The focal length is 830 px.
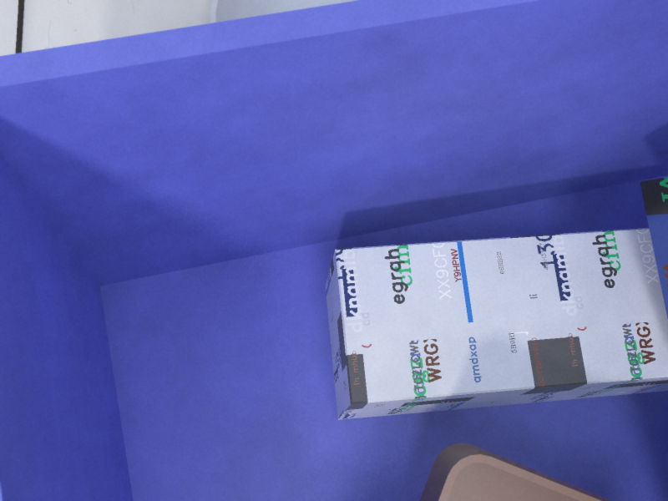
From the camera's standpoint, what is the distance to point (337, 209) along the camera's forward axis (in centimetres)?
41.5

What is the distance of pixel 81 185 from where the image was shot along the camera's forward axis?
319 mm

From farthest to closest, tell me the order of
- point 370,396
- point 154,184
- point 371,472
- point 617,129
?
point 371,472 > point 617,129 > point 370,396 > point 154,184

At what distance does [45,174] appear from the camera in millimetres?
303

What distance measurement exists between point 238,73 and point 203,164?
6.8cm

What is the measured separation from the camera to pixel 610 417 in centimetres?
44.7

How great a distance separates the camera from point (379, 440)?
434 mm

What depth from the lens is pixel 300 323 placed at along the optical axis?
0.449 m

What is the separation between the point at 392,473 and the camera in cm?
42.9

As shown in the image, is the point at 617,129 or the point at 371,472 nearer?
the point at 617,129

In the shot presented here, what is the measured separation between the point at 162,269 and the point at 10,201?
166 millimetres

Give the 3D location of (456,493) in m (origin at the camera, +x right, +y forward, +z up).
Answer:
(0.050, 0.341, -0.099)

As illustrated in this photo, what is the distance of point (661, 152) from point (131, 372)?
0.304 meters

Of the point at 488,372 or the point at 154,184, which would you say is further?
the point at 488,372

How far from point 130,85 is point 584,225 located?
0.304m

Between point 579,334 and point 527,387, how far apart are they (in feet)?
0.119

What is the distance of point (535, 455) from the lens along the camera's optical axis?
1.435ft

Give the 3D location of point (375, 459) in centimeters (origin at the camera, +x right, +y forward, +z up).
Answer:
(2.1, 43.1, -10.8)

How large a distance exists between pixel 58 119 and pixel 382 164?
0.494 feet

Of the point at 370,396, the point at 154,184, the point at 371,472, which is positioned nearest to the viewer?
the point at 154,184

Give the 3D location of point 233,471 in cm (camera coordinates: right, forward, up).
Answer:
(-5.1, 42.3, -11.2)

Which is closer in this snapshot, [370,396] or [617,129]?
[370,396]

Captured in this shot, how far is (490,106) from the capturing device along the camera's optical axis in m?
0.336
